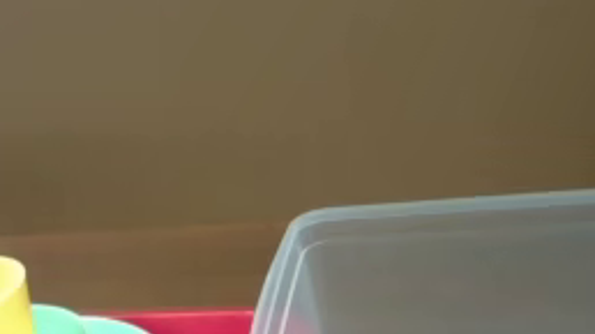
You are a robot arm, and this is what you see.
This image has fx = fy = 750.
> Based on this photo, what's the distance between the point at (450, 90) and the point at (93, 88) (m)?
0.288 metres
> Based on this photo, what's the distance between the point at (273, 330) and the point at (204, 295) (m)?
0.246 metres
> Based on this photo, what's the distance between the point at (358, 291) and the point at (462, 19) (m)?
0.265 metres
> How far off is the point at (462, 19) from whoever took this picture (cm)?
56.7 centimetres
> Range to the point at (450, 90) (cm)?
58.7 centimetres
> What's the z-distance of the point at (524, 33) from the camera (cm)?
56.4 centimetres
